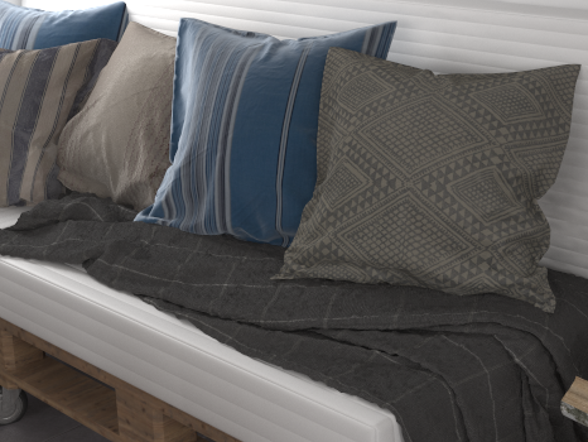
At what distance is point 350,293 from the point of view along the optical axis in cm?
196

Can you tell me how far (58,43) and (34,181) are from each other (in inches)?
19.2

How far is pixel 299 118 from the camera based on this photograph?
2180mm

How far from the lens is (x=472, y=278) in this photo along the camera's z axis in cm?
190

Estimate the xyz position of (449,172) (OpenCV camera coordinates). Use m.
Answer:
(0.27, -0.08, 1.92)

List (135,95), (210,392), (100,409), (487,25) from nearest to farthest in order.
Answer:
(210,392)
(487,25)
(100,409)
(135,95)

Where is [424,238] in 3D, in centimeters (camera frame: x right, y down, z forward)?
(23, 3, 193)

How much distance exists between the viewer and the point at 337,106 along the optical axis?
2114 mm

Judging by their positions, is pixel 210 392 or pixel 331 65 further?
pixel 331 65

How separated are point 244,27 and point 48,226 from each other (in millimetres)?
658

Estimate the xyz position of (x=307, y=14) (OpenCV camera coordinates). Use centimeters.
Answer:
(3, -46, 248)

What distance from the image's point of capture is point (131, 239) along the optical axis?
2310mm

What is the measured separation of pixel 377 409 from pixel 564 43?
2.59 ft

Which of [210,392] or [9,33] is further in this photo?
[9,33]

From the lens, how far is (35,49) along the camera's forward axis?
2.78m

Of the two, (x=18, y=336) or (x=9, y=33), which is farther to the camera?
(x=9, y=33)

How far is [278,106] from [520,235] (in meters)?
0.57

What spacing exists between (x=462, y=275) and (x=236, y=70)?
673 mm

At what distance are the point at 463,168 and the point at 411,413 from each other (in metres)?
0.46

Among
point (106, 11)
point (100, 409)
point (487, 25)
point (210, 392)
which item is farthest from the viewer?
point (106, 11)

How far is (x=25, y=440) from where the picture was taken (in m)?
2.50

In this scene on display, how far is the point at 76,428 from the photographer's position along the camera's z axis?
2.54m

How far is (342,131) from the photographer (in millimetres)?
2061
